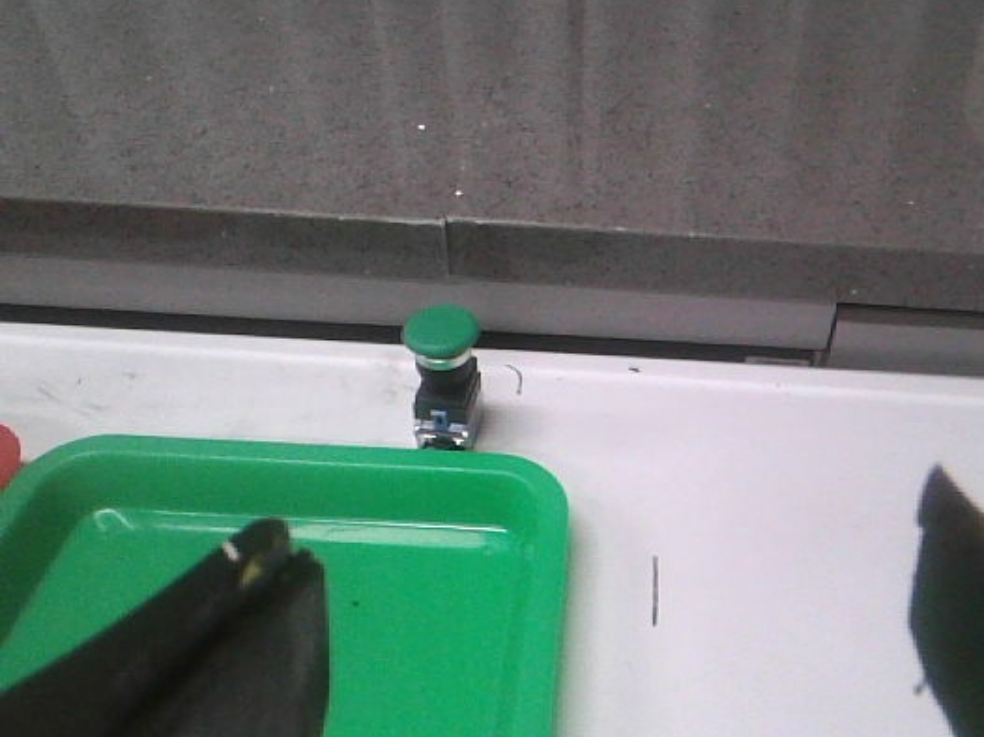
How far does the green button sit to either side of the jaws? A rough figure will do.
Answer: 3 inches to the left
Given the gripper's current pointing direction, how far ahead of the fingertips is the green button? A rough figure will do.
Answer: around 13 inches
